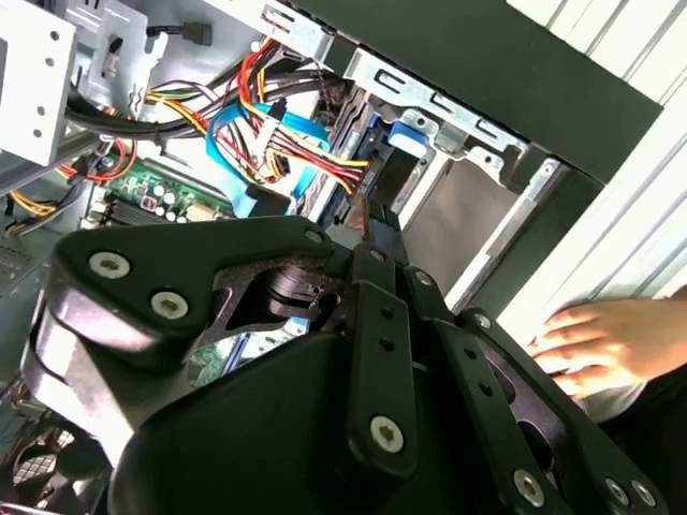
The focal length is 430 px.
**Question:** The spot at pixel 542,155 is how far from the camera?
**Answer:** 17.9 cm

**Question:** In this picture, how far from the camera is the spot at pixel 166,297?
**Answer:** 7.2 cm

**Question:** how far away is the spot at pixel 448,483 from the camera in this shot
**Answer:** 7.0 cm

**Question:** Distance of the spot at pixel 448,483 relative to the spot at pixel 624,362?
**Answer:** 42.3 cm

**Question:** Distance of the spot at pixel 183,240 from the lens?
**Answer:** 8.7 cm

